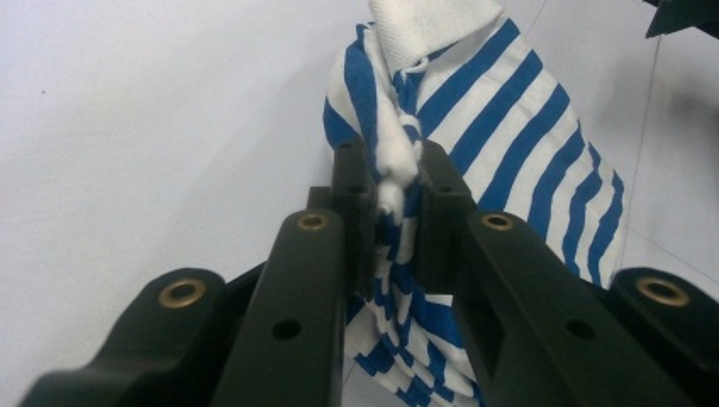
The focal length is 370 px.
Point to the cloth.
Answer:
(518,161)

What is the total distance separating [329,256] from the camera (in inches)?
2.66

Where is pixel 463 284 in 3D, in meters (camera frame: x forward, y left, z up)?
(0.084, -0.024, -0.018)

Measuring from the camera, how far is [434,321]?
0.104 metres

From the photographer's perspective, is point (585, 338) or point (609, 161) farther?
point (609, 161)

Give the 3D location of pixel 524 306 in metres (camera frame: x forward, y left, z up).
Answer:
(0.057, -0.025, -0.016)

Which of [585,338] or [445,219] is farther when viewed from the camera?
[445,219]

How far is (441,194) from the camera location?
84mm

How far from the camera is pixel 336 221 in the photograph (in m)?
0.078

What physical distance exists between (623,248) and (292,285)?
19.0cm

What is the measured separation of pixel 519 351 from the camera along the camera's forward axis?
0.057 meters

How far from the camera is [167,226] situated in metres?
0.136

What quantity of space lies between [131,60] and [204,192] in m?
0.077

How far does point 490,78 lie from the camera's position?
152mm

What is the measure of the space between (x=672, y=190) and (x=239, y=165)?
0.241 metres

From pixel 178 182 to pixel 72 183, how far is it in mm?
36

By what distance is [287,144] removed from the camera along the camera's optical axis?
0.165 meters

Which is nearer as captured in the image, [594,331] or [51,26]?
[594,331]
